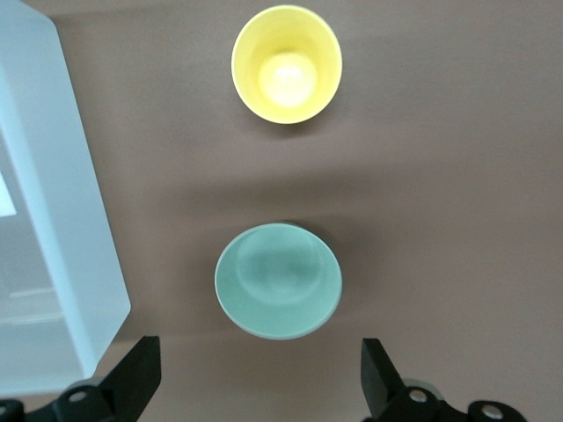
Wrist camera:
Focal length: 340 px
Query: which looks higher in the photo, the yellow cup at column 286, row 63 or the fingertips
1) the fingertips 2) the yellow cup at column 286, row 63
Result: 2
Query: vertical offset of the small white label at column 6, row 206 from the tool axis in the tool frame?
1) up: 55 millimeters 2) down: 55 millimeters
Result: 1
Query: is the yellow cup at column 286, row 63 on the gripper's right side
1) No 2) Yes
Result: 2
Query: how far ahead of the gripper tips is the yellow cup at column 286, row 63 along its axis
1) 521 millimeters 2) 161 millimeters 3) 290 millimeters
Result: 2
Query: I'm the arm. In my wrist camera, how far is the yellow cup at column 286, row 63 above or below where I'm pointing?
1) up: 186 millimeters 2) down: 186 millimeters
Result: 1
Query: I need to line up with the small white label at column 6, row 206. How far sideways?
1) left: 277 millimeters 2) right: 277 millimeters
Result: 1
